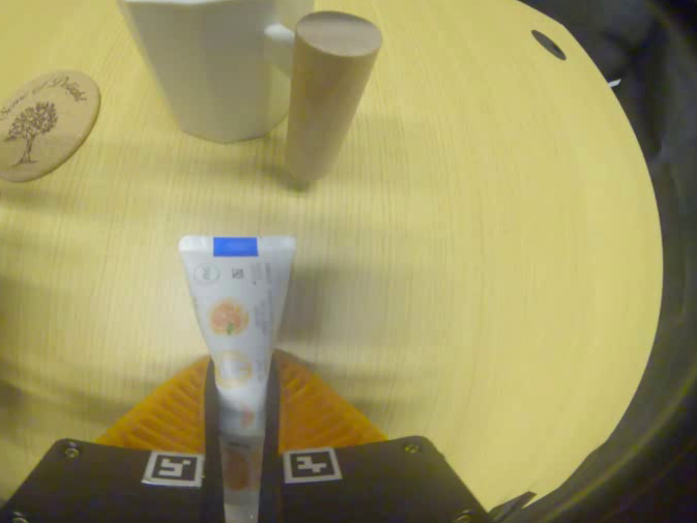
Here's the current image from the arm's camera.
<question>Estimate how far from the lens the toothpaste at (235,315) is. Give it in m.</question>
<answer>0.106 m</answer>
<question>How far back from the lens is the cup at (219,45) (m)?</question>
<answer>0.090 m</answer>
<question>Say the depth of the spot at pixel (484,48). Give it in m.</question>
<answer>0.235 m</answer>
<question>What's the depth to the spot at pixel (42,418) (m)?</question>
<answer>0.111 m</answer>
<question>How far away from the viewer does the spot at pixel (320,59) sit (m)?</question>
<answer>0.072 m</answer>
<question>Tell me the depth offset from the spot at pixel (311,69) to the spot at pixel (70,77). Give it in m.</question>
<answer>0.058 m</answer>
<question>am i right that the spot at pixel (161,329) is further from camera than the spot at pixel (414,289)</question>
<answer>No</answer>
<question>Find the distance between the toothpaste at (235,315) and the spot at pixel (70,77). Give it in m.</question>
<answer>0.224 m</answer>
